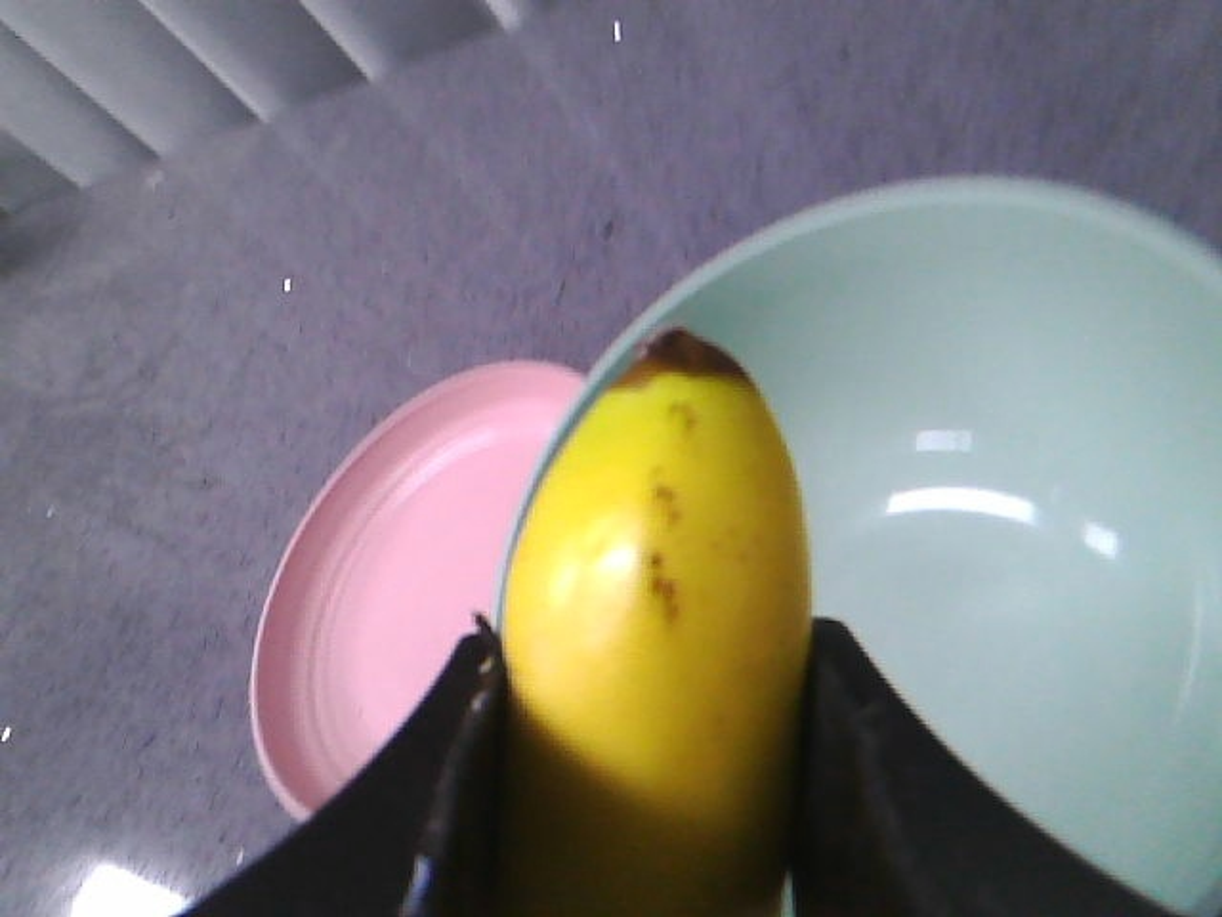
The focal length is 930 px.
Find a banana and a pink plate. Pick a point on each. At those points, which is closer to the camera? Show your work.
Banana: at (659, 581), depth ≈ 9.7 cm
Pink plate: at (392, 558), depth ≈ 44.4 cm
Depths: 9.7 < 44.4
Closer: banana
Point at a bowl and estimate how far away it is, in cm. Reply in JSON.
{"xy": [982, 358], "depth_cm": 27.7}
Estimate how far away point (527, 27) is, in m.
0.686
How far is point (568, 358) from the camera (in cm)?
46.4
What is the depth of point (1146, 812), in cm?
22.2
